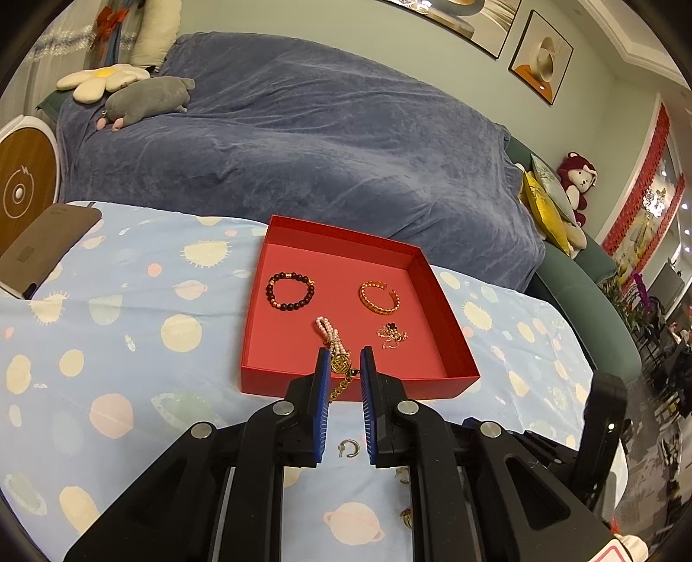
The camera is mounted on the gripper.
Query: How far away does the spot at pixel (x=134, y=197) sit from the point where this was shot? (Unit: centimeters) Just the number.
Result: 65.4
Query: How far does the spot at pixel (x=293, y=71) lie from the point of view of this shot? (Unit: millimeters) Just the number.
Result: 898
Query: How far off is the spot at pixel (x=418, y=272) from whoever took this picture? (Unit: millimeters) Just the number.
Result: 413
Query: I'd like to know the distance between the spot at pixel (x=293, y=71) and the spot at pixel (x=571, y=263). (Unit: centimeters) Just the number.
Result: 173.6
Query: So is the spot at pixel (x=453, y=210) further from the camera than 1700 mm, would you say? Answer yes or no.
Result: no
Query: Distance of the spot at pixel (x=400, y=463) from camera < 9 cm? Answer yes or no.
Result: yes
